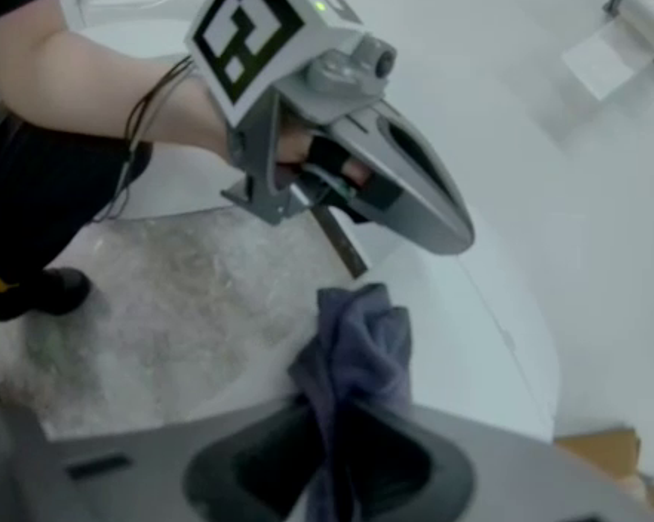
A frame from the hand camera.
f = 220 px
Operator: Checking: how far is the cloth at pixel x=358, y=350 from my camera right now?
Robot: 10.6 centimeters
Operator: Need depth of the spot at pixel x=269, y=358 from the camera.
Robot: 10.6 centimeters
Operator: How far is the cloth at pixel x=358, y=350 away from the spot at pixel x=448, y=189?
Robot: 9.8 centimeters
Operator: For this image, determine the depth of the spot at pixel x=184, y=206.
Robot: 64.6 centimeters
